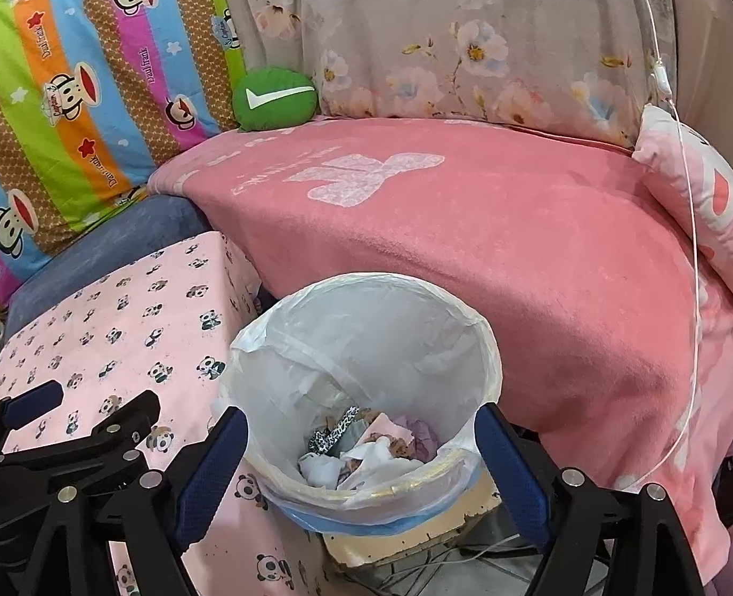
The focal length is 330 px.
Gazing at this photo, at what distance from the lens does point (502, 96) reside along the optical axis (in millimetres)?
729

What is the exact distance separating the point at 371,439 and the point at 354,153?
0.566m

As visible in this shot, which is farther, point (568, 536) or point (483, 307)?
point (483, 307)

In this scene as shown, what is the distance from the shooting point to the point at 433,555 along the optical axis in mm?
656

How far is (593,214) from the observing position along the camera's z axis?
377mm

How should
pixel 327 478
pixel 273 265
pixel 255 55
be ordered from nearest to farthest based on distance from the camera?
pixel 327 478 → pixel 273 265 → pixel 255 55

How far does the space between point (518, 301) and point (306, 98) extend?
1.216 metres

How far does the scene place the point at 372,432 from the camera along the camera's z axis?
0.396m

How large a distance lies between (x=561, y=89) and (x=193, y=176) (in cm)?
99.5

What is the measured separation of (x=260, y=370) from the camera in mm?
310

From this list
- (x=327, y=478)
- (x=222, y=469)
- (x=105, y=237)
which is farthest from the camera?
(x=105, y=237)

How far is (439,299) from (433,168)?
1.037 ft

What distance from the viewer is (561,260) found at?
0.314 m

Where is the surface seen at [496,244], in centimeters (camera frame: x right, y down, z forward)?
(14.4, -6.1, 34.6)

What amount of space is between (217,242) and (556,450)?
1.997 feet

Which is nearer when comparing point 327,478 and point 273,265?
point 327,478

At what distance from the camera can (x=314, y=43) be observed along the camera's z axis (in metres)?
0.950

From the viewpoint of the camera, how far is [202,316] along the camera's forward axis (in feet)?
1.209

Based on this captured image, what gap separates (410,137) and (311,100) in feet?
2.161

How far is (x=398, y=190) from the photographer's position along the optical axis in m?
0.479

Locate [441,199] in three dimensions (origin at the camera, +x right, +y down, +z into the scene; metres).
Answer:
(0.106, -0.140, 0.444)

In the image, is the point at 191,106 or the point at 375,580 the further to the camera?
the point at 191,106

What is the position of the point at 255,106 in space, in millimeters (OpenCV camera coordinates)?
(-428, -765, 1099)
